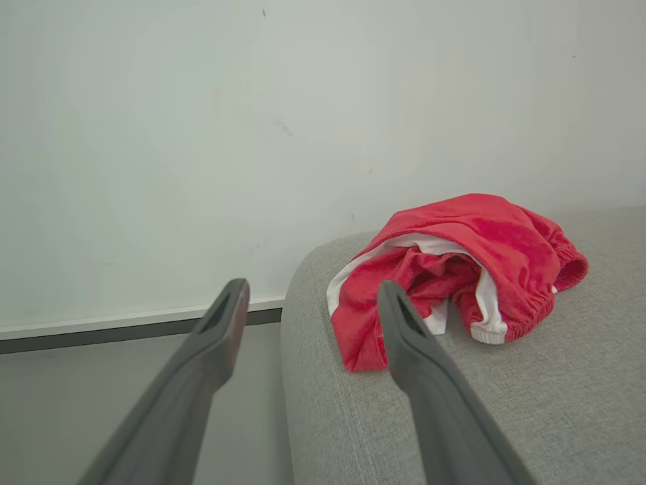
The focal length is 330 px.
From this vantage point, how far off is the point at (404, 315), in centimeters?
9.0 centimeters.
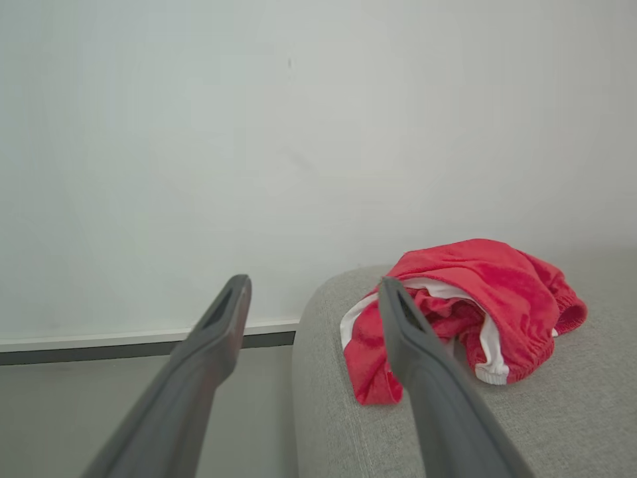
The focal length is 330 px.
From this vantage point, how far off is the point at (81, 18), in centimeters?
46.7 centimeters.
